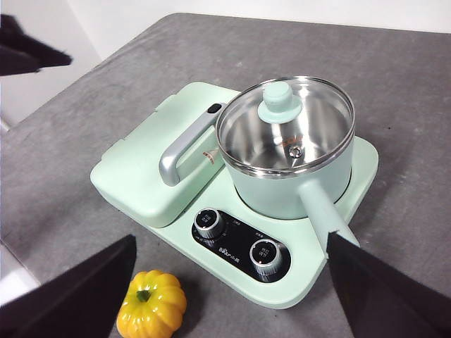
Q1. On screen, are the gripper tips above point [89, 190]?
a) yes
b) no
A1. b

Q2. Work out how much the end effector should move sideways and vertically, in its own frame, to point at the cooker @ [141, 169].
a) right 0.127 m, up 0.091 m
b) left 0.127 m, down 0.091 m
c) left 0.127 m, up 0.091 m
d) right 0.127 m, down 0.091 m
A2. b

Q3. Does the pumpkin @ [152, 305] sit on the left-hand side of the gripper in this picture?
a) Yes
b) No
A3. a

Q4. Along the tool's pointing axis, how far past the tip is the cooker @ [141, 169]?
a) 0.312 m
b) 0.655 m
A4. a

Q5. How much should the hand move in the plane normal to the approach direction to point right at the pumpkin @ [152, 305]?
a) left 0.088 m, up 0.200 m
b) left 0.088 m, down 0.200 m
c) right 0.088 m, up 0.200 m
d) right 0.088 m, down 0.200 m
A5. b

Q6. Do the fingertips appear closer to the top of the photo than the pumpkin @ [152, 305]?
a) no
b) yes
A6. b

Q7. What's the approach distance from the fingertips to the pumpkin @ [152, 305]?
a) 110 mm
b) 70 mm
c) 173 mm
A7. c

